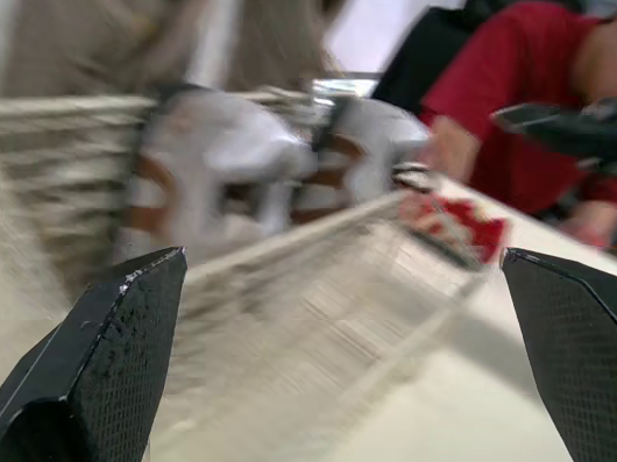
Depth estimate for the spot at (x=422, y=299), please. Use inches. That's 16.6 inches.
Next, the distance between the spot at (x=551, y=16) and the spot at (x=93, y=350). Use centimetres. Approximately 101.9 centimetres.
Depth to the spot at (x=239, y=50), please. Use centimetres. 23.3 centimetres.
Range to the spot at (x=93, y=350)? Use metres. Roughly 0.061 metres.
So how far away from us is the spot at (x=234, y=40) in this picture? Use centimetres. About 23.2 centimetres from the camera.
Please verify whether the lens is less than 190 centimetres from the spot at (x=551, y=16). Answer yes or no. Yes.
